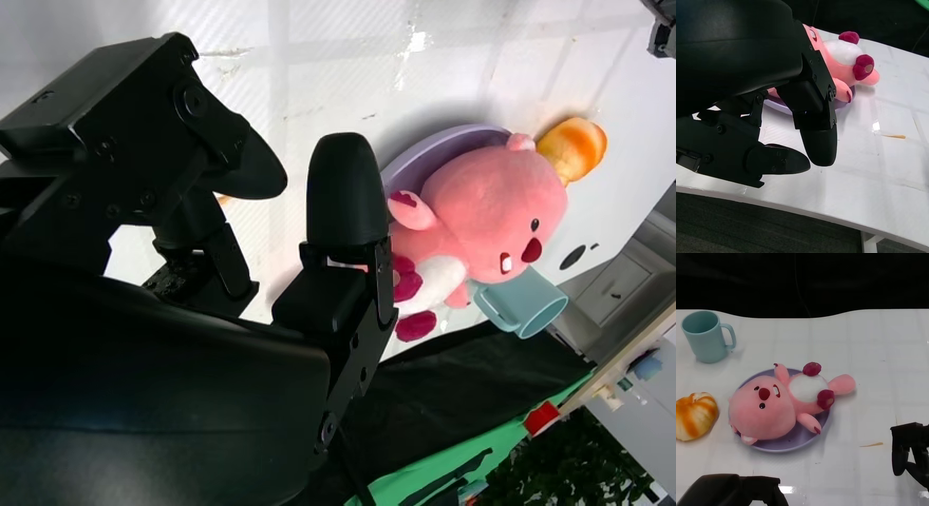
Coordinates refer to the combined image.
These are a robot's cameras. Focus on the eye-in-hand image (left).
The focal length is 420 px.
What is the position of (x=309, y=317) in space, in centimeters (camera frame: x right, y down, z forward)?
(-0.8, 1.7, 11.2)

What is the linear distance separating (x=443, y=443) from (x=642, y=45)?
772mm

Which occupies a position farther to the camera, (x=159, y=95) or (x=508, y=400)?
(x=508, y=400)

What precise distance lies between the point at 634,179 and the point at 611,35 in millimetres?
335

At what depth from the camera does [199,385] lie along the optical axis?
65 millimetres

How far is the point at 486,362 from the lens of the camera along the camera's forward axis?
102.4 cm

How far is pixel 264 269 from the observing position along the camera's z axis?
1.134 feet

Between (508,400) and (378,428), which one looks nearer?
(378,428)

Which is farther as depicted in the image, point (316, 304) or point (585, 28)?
point (585, 28)

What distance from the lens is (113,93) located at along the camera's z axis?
0.233ft

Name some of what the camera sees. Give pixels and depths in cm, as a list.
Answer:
- doll [482,217]: 30.5 cm
- plate [433,153]: 32.4 cm

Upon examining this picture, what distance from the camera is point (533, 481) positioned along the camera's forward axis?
4.172 m

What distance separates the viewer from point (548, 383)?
41.08 inches

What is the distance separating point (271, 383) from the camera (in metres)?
0.075

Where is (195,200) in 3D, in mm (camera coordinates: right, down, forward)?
(-40, -16, 115)

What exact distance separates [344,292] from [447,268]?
0.219 metres

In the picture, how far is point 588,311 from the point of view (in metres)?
1.973

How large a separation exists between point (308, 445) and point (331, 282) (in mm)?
47
